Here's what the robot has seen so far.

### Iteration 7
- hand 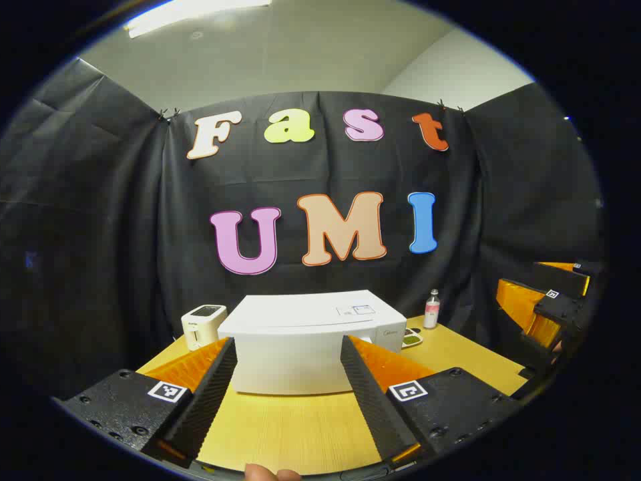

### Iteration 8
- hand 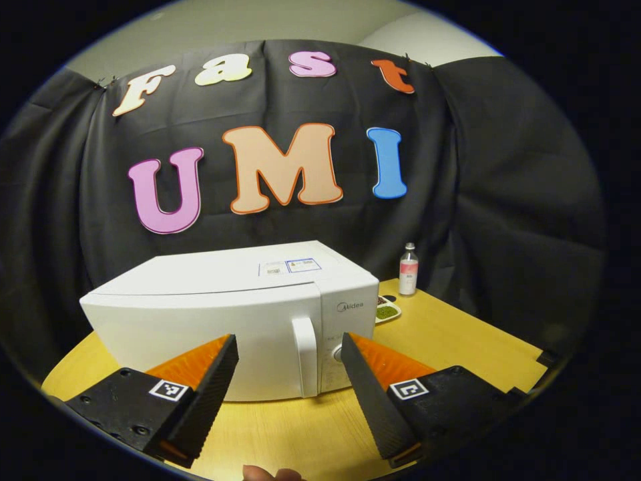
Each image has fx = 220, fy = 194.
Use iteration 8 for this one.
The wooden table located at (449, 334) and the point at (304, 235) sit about 508 mm from each other.

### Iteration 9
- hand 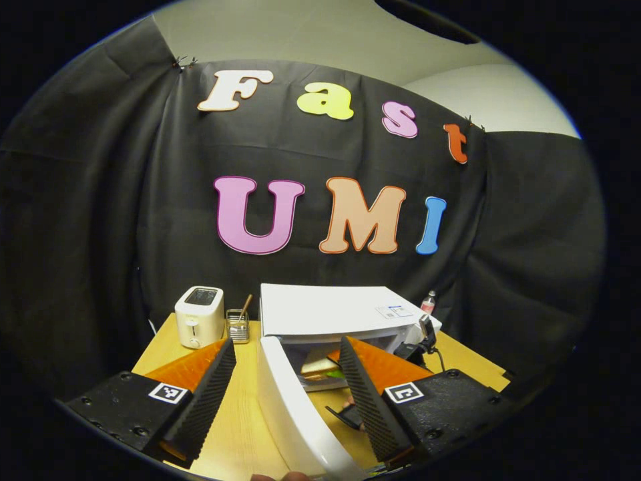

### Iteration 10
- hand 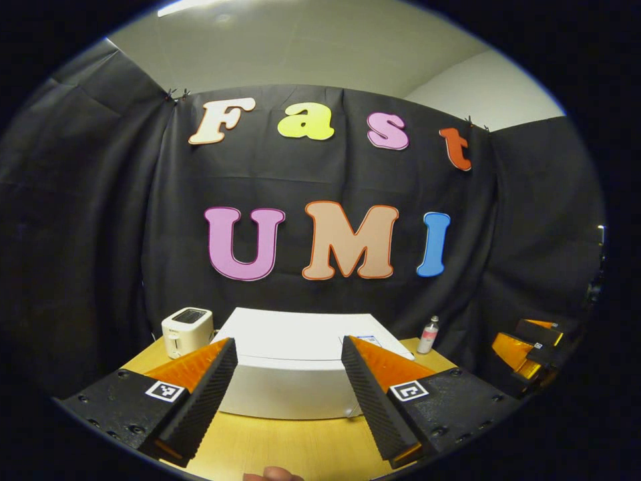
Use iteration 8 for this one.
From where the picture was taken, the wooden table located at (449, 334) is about 376 mm away.
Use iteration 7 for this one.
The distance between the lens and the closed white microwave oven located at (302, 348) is 365 mm.
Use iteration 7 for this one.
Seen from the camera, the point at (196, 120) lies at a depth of 773 mm.
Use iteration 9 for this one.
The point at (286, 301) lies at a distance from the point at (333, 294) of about 136 mm.
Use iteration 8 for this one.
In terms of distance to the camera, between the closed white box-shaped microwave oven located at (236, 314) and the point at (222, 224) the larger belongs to the point at (222, 224).
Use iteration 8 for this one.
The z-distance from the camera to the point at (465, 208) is 762 mm.
